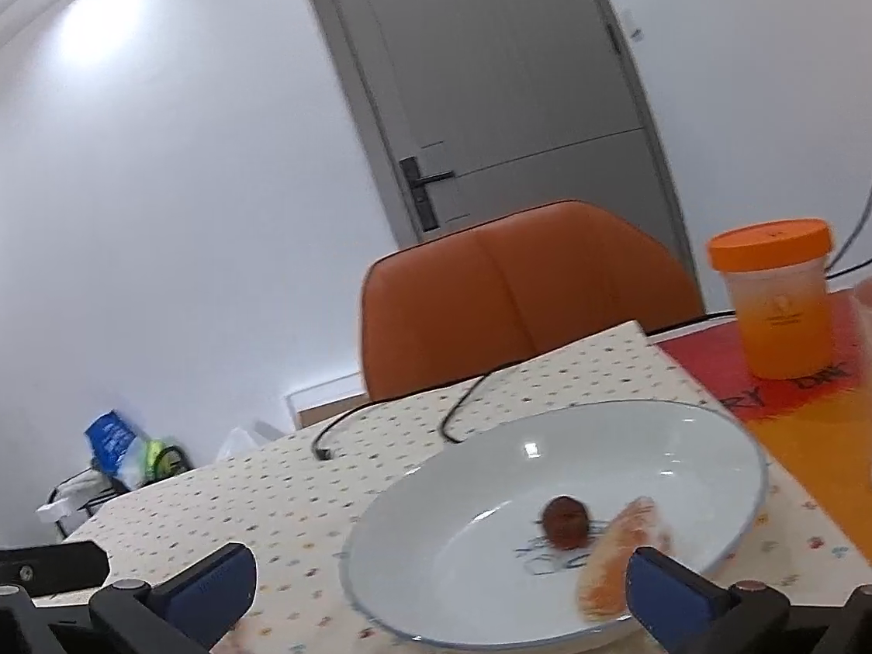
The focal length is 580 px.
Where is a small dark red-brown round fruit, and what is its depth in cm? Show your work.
Location: (566, 522)
Opposite edges: (560, 496), (570, 550)
Size in pixels = sqrt((570 - 560)^2 + (550 - 496)^2) = 55 px
Actual size ≈ 2.8 cm
Distance = focal length * actual size / size in pixels = 580 * 2.8 / 55 = 29.5 cm
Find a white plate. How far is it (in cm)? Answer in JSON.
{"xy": [692, 433], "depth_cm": 29.4}
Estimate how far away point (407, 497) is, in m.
0.338
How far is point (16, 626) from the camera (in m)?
0.066
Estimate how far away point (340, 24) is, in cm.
154.0
